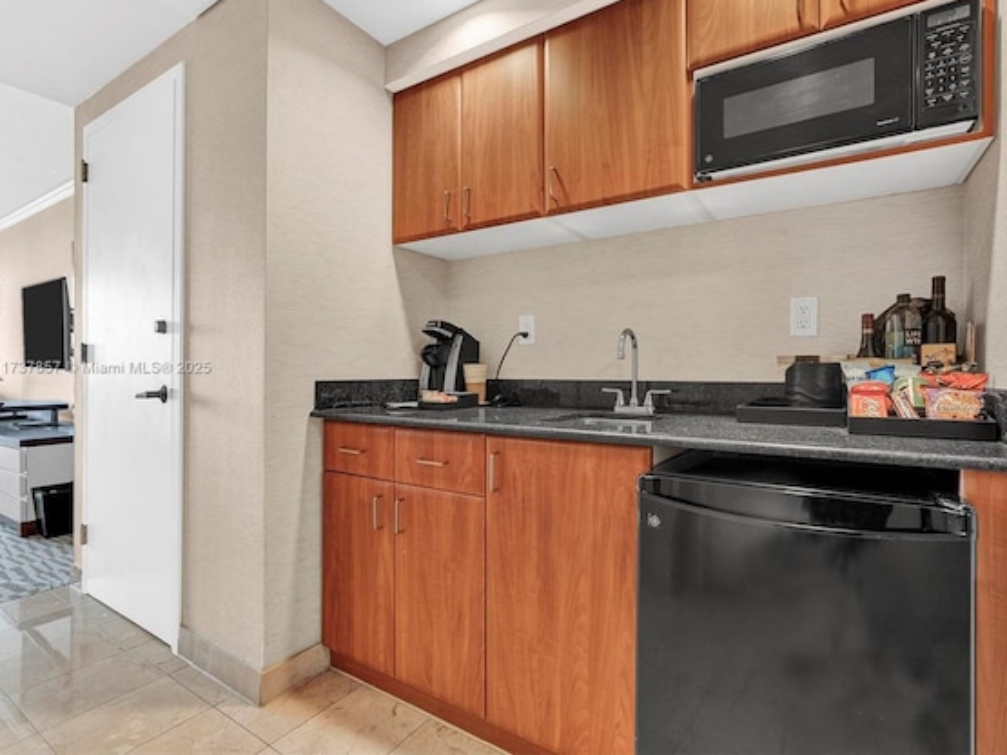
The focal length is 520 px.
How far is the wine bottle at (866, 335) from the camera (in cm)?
148.8
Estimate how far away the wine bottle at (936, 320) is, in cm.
140.3
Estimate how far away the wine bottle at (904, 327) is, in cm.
145.1
